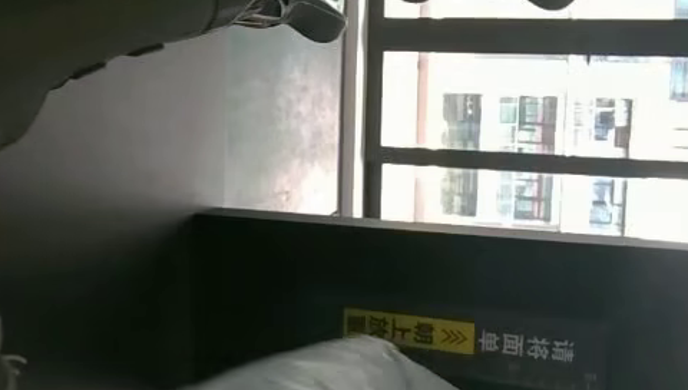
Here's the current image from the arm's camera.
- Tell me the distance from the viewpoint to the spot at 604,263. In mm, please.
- 373 mm.
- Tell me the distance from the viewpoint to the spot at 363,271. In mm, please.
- 418 mm.
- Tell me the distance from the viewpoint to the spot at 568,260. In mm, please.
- 379 mm.
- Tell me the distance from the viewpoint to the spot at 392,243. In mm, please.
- 411 mm.
